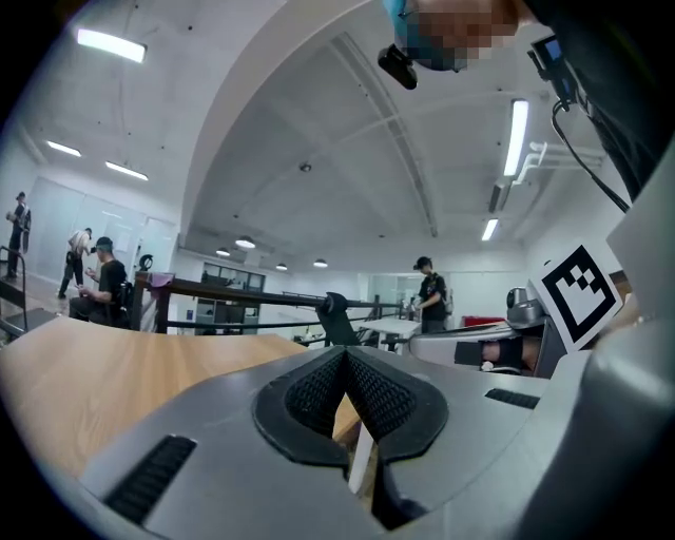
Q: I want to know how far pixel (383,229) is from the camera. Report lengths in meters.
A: 4.901
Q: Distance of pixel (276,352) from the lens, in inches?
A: 26.0
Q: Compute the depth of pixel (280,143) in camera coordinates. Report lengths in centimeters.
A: 221.0
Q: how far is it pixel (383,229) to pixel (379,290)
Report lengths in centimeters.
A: 224.5
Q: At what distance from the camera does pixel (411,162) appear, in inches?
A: 90.1
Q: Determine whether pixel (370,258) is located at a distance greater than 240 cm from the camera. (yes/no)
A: yes
